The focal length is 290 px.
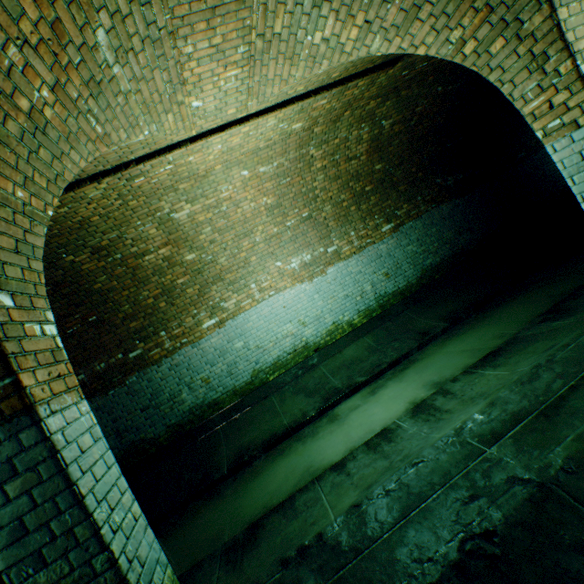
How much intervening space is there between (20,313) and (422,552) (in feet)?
9.10

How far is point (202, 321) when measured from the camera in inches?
254

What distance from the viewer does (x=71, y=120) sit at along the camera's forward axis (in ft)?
7.63

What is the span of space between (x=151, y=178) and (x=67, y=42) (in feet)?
7.91

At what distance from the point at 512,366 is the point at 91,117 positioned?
5.07m

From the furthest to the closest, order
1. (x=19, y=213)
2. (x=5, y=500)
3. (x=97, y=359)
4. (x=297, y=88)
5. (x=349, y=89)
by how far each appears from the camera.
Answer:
1. (x=97, y=359)
2. (x=349, y=89)
3. (x=297, y=88)
4. (x=19, y=213)
5. (x=5, y=500)

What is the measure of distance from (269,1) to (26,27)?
2146mm

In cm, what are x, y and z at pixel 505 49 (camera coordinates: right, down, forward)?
(198, -225, 271)

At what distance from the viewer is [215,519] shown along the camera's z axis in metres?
4.02

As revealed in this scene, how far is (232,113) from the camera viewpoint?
412 centimetres

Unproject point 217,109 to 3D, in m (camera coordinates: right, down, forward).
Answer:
(-1.00, -2.44, 3.91)

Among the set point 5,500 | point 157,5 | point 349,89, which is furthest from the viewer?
point 349,89

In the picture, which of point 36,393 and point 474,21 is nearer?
point 36,393

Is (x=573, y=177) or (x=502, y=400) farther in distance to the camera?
(x=573, y=177)

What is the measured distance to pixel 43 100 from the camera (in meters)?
2.02

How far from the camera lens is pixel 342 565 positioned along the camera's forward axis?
1.95 metres

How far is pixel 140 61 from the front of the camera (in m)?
2.66

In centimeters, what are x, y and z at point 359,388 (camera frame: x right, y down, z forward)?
(126, 181, 549)

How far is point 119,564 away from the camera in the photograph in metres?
1.52

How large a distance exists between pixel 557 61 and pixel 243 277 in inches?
221

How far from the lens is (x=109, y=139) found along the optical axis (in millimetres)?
2852

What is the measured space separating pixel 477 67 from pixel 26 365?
4.48 meters

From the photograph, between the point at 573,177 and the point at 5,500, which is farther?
the point at 573,177
